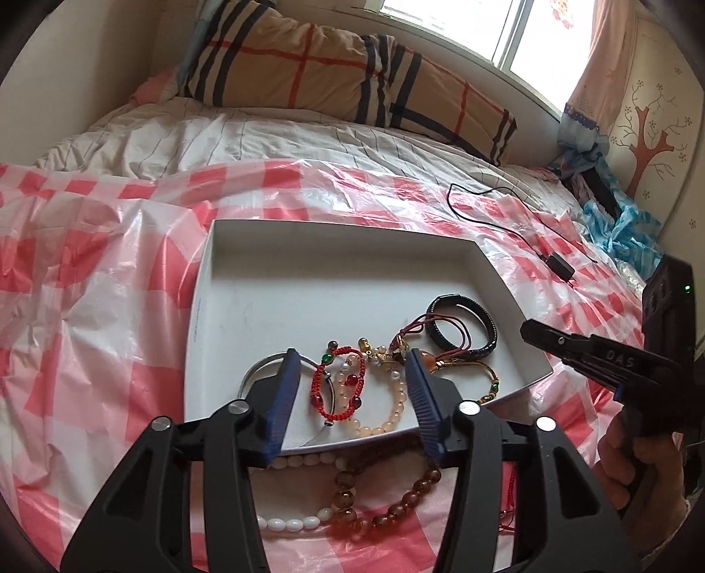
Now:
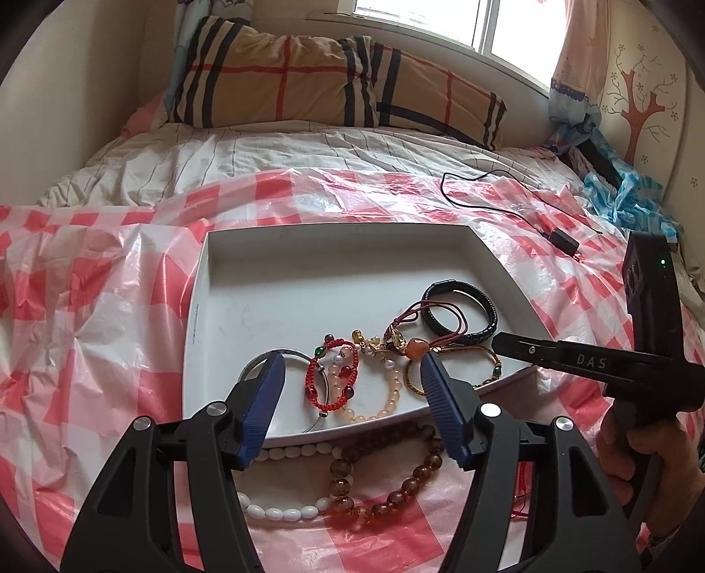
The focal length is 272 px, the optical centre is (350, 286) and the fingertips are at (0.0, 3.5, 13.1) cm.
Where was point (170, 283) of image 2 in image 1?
[170, 269]
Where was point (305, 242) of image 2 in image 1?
[312, 240]
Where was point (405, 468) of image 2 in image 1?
[406, 481]
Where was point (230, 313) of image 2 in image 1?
[231, 309]
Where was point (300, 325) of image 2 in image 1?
[304, 330]
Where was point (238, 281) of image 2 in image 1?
[241, 275]
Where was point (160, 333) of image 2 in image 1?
[156, 323]
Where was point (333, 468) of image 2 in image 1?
[339, 480]
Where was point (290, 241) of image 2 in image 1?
[298, 238]
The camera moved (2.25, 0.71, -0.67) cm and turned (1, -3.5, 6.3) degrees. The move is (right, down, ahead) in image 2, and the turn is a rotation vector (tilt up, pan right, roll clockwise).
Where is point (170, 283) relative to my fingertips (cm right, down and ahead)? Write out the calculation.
Same point in image 1: (170, 269)
Lens distortion: too large to triangulate
Depth ≈ 19.9 cm
Right of the camera ≈ -15.6 cm
Down from the camera ≈ -0.3 cm
From the fingertips = (right, down, depth) - fingertips = (-15.6, -0.3, 19.9) - (0.0, 3.5, 13.1) = (-15.6, -3.8, 6.8) cm
Would the fingertips close on that exact spot? no
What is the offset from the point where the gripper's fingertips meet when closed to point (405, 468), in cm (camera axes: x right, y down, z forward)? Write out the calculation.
Same point in image 1: (406, 481)
Lens distortion: too large to triangulate
Depth ≈ 13.8 cm
Right of the camera ≈ 3.4 cm
Down from the camera ≈ 11.2 cm
From the fingertips = (right, down, depth) - fingertips = (3.4, 11.2, 13.8) - (0.0, 3.5, 13.1) = (3.4, 7.7, 0.7) cm
Would the fingertips close on that exact spot? no
